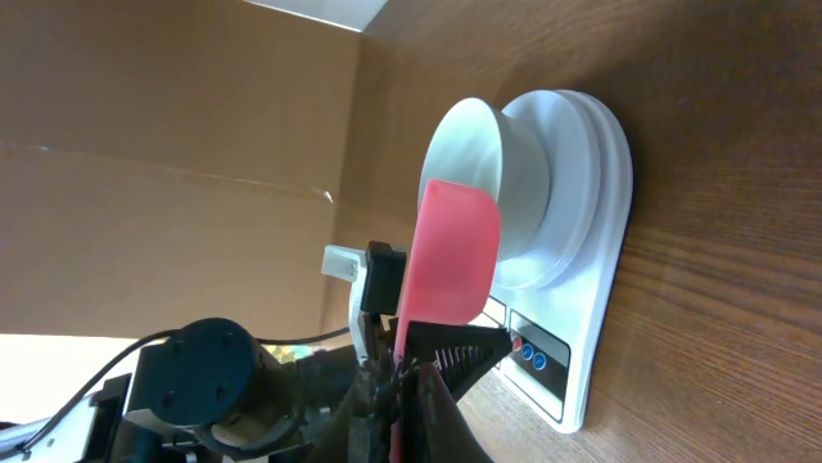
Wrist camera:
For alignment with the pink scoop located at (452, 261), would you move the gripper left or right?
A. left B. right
B
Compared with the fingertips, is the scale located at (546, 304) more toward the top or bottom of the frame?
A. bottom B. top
B
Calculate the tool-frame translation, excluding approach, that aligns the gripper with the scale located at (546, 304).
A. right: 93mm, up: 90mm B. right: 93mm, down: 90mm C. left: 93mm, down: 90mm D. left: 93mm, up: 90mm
B
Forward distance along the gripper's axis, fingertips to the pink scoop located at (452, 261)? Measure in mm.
27mm.
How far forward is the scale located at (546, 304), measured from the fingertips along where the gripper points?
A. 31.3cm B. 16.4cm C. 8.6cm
B
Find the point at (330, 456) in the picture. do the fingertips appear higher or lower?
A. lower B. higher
B
